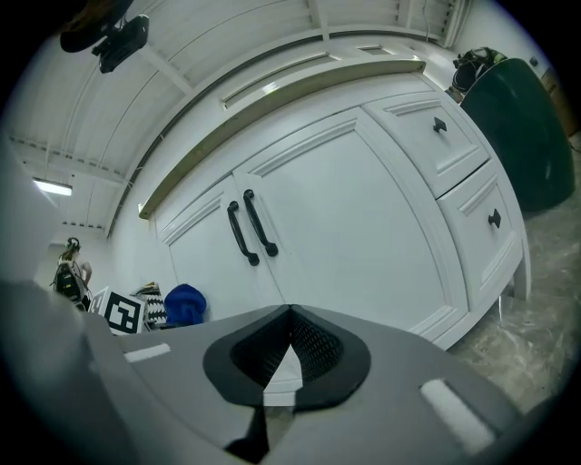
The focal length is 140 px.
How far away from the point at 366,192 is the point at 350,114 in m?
0.164

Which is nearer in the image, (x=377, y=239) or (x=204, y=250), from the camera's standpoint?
(x=377, y=239)

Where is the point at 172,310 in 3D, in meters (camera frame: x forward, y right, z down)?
(0.213, -0.247, 0.155)

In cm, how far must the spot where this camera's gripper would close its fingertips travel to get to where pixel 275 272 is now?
10.1

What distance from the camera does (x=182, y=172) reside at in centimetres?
26.9

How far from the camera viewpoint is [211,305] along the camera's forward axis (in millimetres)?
235

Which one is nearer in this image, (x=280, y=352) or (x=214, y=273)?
(x=280, y=352)

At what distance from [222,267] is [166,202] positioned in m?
0.267

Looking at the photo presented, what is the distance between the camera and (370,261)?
0.177 metres

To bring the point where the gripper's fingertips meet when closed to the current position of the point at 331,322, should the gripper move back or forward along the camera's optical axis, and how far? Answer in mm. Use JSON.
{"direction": "back", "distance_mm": 38}

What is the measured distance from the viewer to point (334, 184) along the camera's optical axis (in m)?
0.199

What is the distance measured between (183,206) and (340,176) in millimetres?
338

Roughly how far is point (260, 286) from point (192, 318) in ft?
0.568

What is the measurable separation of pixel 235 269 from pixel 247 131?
285 mm

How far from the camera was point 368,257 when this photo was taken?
0.178 m

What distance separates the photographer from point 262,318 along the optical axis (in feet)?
0.251

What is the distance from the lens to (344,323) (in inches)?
2.62

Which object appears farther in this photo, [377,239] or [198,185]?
[198,185]

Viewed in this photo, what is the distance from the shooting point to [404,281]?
162 millimetres

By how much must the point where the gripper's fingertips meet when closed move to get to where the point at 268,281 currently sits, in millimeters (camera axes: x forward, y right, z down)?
(102, -28, 18)

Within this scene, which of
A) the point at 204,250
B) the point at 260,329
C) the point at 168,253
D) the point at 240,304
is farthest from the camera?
the point at 168,253

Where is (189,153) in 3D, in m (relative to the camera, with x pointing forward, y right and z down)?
(0.241, -0.228, -0.184)

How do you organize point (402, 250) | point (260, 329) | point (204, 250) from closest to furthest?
point (260, 329)
point (402, 250)
point (204, 250)

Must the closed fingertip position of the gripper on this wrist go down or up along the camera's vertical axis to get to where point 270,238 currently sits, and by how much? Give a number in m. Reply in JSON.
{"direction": "up", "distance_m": 0.049}

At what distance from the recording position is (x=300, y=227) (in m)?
0.205

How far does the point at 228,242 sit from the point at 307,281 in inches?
6.03

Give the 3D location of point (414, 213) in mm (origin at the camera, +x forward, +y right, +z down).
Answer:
(165, 186, -33)
